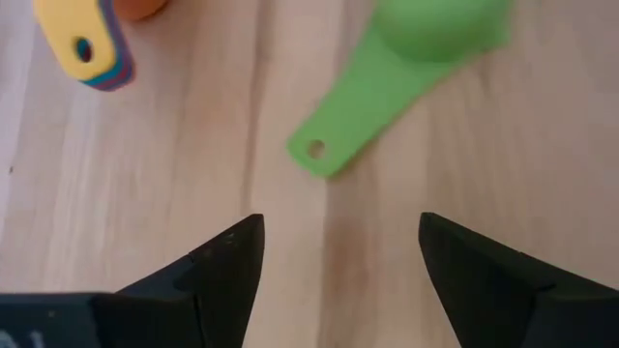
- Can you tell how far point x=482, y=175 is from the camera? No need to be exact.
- 139 millimeters
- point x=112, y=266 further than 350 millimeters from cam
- No
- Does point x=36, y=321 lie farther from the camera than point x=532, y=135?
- No
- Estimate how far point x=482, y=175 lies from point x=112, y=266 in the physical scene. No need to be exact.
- 211 millimeters
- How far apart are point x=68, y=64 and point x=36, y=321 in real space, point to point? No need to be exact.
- 155 millimeters
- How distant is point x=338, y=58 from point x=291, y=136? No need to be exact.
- 48 millimeters
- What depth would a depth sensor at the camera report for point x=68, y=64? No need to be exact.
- 147 millimeters
